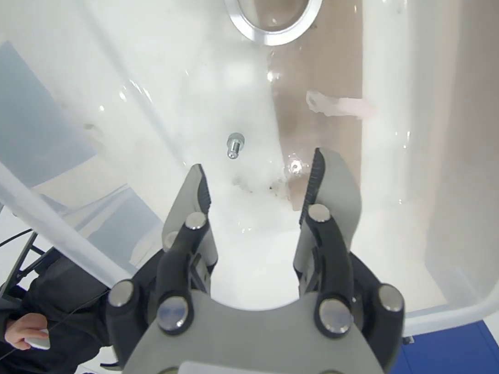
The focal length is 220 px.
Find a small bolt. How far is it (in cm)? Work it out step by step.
Pixel: (235, 145)
Opposite edges: (228, 156), (240, 133)
Apparent size = √((240 - 228)² + (156 - 133)²) = 26 px
Real size ≈ 2.0 cm
Depth = focal length · real size / apparent size = 220 · 2.0 / 26 = 16.9 cm
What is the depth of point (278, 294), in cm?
30.6
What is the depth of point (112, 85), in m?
0.14
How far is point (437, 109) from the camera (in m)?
0.16
